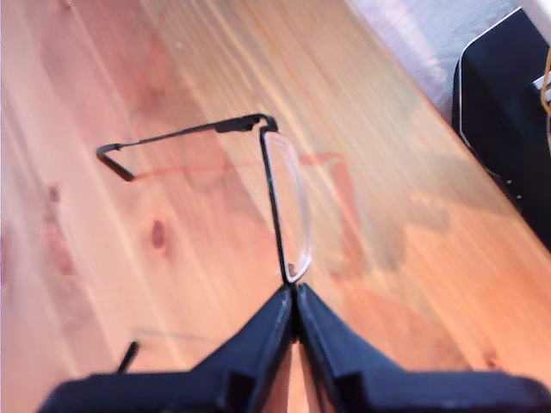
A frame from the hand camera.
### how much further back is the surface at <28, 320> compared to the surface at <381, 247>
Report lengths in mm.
131

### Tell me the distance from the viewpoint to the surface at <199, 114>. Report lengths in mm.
205

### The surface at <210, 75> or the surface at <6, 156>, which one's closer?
surface at <210, 75>

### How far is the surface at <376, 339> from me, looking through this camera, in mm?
160

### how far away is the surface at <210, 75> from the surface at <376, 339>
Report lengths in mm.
149

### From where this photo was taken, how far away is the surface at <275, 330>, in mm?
97

